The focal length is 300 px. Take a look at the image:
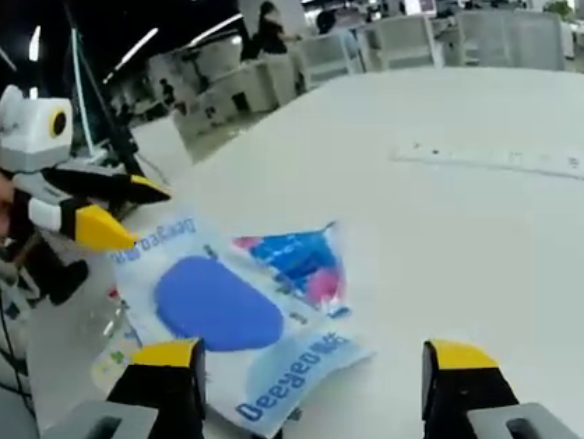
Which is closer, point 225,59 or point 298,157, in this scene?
point 298,157

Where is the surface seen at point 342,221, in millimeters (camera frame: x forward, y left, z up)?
(313, -54, -2)

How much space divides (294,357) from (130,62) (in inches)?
228.97

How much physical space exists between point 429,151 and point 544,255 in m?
0.23

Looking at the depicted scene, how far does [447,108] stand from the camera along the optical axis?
0.47 m

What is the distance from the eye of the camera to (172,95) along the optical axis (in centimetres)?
471.8

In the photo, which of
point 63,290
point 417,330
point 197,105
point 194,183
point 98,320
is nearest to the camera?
point 417,330

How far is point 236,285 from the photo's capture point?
222 mm

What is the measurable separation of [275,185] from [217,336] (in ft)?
0.95

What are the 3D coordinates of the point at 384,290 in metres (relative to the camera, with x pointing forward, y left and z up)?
(0.223, -0.073, -0.057)

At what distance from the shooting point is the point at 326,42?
2.48 meters

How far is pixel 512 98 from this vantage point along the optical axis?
0.43 metres

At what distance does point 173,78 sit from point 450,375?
18.635 ft

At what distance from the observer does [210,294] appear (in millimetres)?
208

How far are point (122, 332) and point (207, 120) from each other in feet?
15.86

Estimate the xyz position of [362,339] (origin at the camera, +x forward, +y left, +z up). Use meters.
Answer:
(0.195, -0.050, -0.086)

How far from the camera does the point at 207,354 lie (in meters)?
0.17

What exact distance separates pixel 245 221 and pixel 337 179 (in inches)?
5.24

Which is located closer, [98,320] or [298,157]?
[98,320]

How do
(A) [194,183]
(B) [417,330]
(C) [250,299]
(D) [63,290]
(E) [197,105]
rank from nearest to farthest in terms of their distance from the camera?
(B) [417,330] < (C) [250,299] < (D) [63,290] < (A) [194,183] < (E) [197,105]

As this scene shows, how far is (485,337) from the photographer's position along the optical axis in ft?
0.51

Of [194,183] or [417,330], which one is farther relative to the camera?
[194,183]

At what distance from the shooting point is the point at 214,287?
0.708 ft
